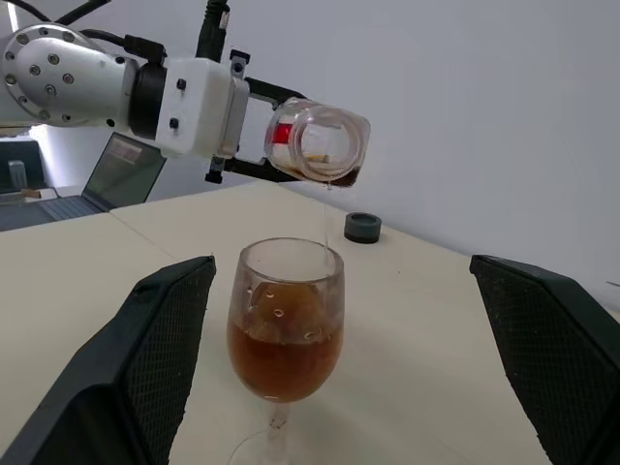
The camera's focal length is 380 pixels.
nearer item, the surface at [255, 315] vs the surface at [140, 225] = The surface at [255, 315].
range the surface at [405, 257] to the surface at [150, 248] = 39 cm.
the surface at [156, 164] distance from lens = 93 cm.
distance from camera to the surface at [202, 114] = 20 cm.
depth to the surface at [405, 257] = 60 cm.
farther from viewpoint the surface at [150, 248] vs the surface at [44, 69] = The surface at [150, 248].
